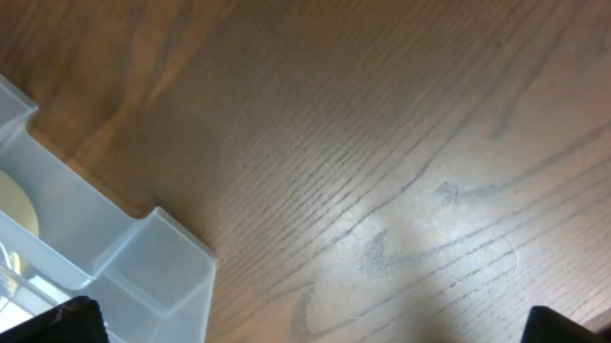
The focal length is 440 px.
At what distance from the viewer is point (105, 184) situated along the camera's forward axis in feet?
1.03

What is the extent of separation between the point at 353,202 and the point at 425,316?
124 mm

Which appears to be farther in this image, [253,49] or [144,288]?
[144,288]

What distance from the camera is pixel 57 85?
285 mm

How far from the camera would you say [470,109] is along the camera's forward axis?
0.28 metres

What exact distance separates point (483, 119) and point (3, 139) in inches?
12.69

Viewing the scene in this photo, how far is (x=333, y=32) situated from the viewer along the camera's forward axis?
0.27 metres

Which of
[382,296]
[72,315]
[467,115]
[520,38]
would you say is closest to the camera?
[72,315]

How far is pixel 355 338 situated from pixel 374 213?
0.12 meters

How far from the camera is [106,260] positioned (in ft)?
1.10

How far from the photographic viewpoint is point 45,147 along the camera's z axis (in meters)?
0.30

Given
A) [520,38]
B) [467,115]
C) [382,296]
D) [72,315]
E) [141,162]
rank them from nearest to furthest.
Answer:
[72,315] < [520,38] < [467,115] < [141,162] < [382,296]

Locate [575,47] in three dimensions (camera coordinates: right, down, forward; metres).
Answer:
(0.164, -0.075, 0.263)

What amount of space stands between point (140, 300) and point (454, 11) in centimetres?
31.4

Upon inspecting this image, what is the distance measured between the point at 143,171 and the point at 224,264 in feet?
0.31

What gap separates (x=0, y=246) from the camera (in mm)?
217

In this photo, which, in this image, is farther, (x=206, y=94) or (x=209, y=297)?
(x=209, y=297)

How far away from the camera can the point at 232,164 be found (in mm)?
305

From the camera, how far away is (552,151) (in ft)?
0.96

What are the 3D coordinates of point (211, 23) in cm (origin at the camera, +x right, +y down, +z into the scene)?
(-5.7, -9.0, 26.6)

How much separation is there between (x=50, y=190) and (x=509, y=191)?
328 mm

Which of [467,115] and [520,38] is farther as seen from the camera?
[467,115]

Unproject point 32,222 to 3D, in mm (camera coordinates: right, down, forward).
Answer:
(-202, 38, 322)
